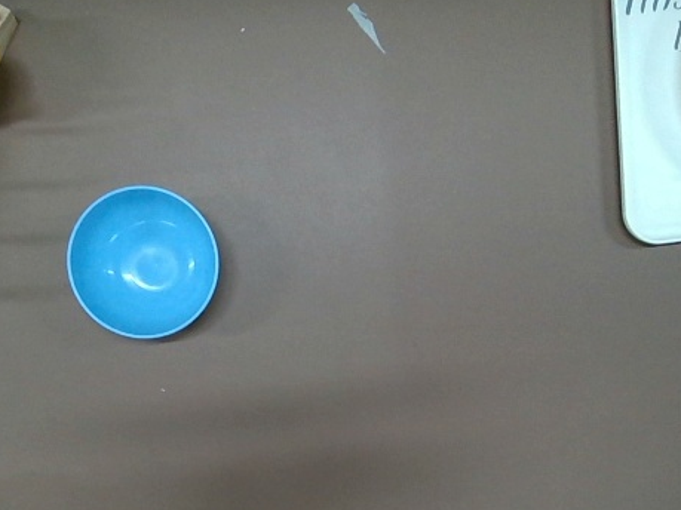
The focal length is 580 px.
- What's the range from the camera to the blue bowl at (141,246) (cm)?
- 54.7 centimeters
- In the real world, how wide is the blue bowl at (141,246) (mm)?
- 134 millimeters
